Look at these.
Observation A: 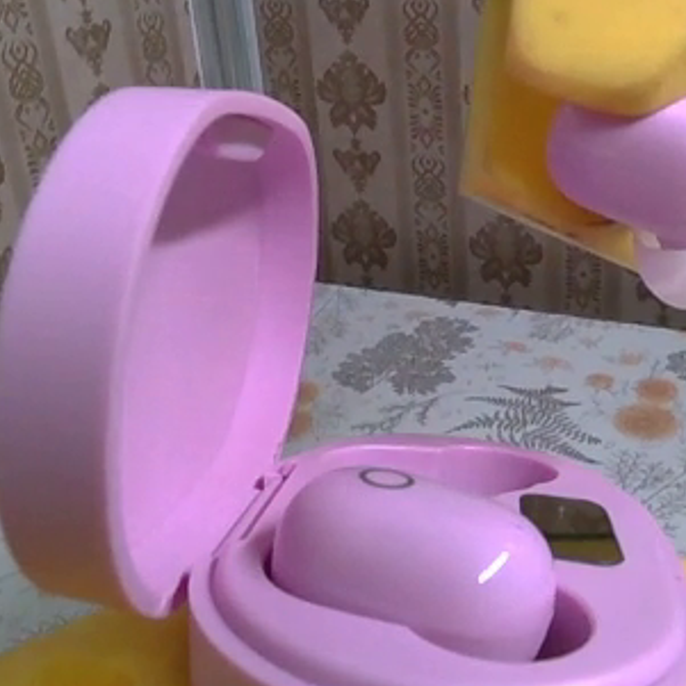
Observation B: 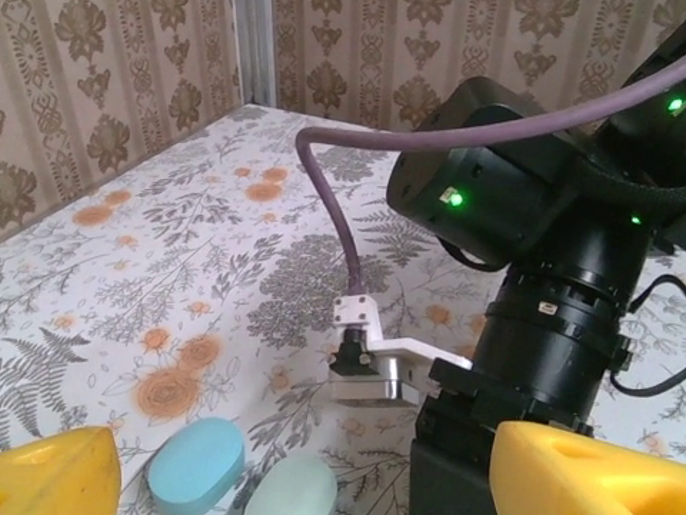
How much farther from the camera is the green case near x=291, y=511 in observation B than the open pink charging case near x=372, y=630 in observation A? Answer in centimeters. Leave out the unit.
22.3
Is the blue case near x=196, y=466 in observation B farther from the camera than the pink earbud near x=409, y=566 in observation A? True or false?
true
